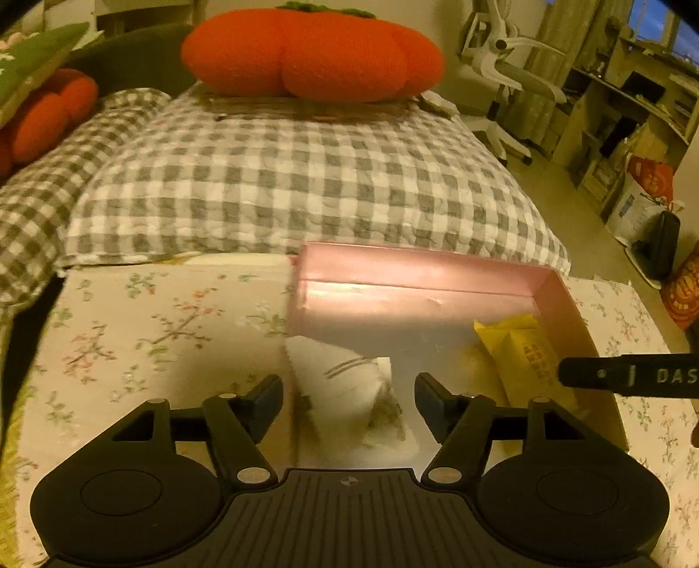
camera distance the spot at 354,147 minus the white snack packet @ 344,388 ... 0.134m.
camera distance the spot at 242,139 minus the spot at 538,384 ... 0.089m.
camera distance the pink box @ 419,266 minus the spot at 206,342 ... 0.054m.
foreground pick, the spot at 103,374 vs the spot at 250,50 ... The spot at 103,374.
distance from camera to the spot at 534,175 ... 1.443m.
distance from the pink box @ 419,266 to the spot at 250,50 ... 0.285m.
